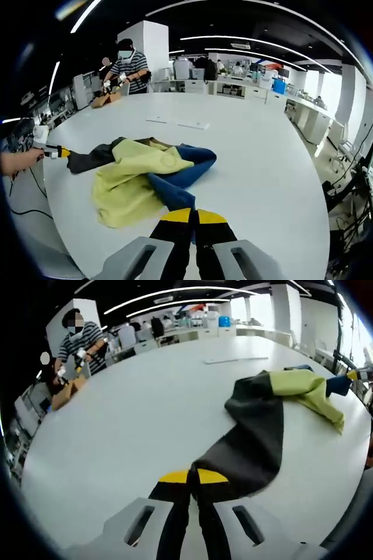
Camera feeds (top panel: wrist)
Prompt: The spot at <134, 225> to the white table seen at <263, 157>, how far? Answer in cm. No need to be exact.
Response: 37 cm.

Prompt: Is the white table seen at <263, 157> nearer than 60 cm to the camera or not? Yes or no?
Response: Yes.

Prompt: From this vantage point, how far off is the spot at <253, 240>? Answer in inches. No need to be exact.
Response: 6 in.

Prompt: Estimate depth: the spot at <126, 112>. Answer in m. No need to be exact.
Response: 0.69 m.

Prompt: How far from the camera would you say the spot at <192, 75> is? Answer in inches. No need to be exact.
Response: 84 in.

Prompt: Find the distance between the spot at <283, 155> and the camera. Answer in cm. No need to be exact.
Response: 32 cm.

